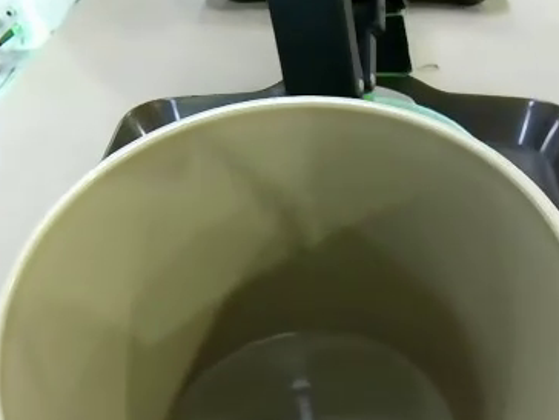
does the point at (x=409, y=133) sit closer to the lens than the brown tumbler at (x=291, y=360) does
yep
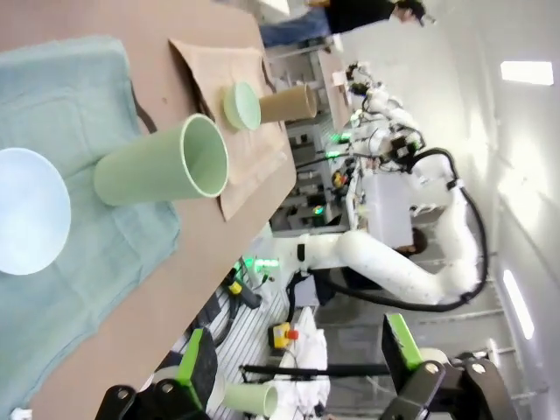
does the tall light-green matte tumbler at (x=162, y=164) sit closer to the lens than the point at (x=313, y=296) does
yep
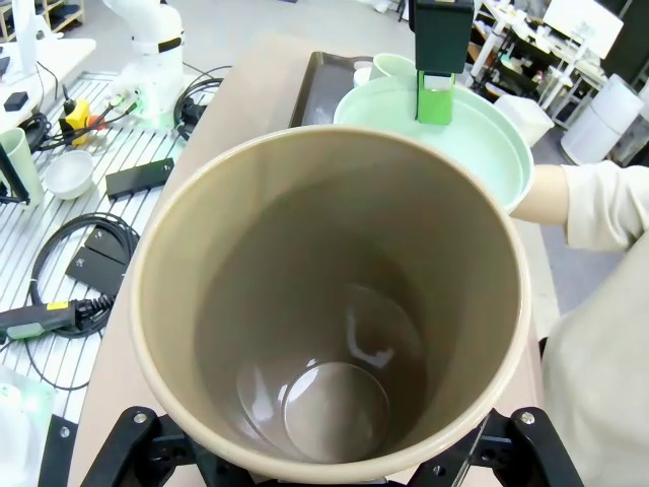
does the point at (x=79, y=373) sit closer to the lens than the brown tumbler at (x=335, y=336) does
nope
